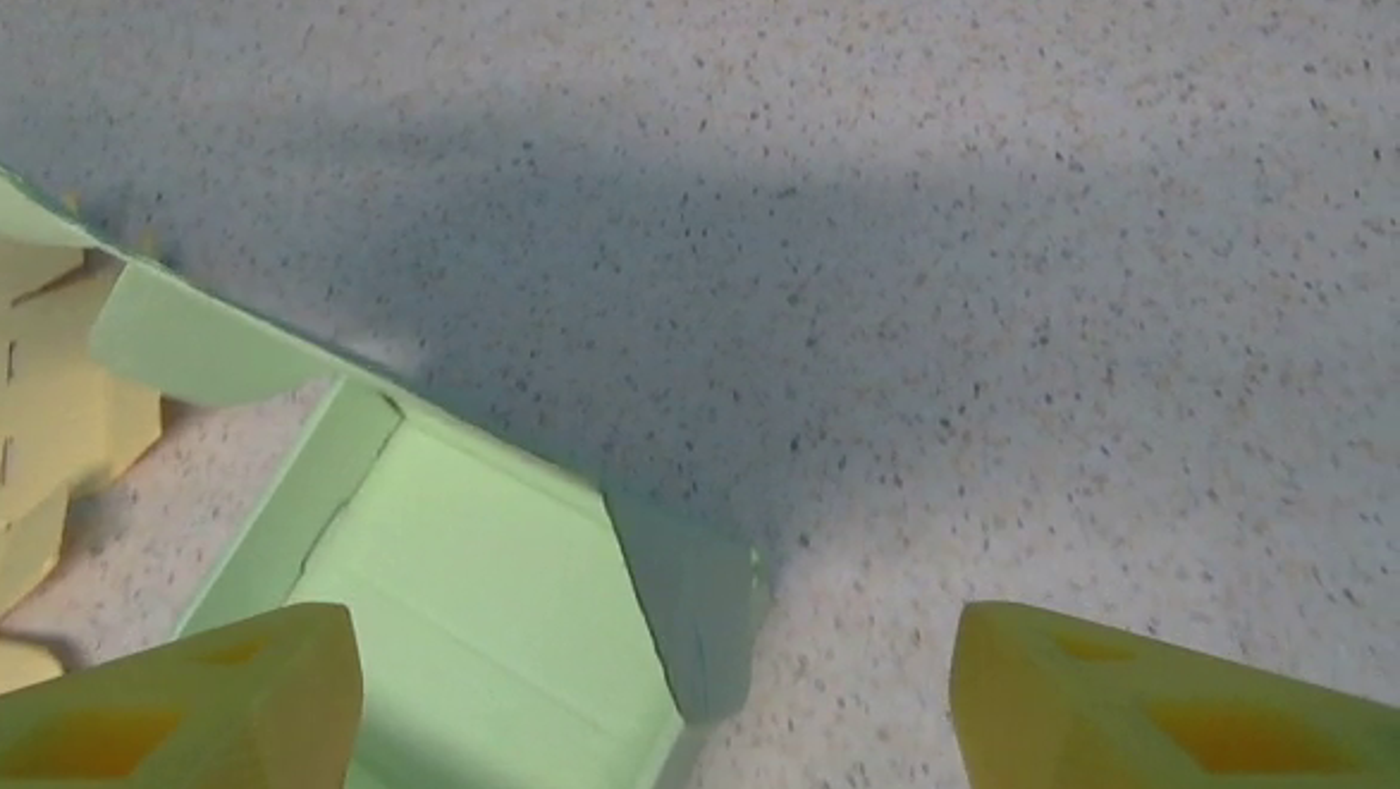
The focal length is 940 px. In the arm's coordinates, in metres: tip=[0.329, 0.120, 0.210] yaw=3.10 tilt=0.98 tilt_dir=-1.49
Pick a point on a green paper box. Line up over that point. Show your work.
Green paper box: at (553, 627)
Where the gripper would land: (784, 763)
Error right in the image ≈ -0.070 m
Error up in the image ≈ 0.040 m
Image right, in the arm's axes = (cos(yaw), sin(yaw)) = (cos(3.10), sin(3.10)) = (-0.999, 0.042)
Image up, in the arm's axes = (-sin(yaw), cos(yaw)) = (-0.042, -0.999)
Move = error right × image right + error up × image up = -0.070 × (-0.999, 0.042) + 0.040 × (-0.042, -0.999) = (0.068, -0.043) m
Target = tip + move = (0.329, 0.120) + (0.068, -0.043) = (0.397, 0.077) m
Distance to move = √(0.068² + (-0.043)²) = 0.080 m
Lined up before moving (within 0.02 m)? 0.080 ≥ 0.02, so no
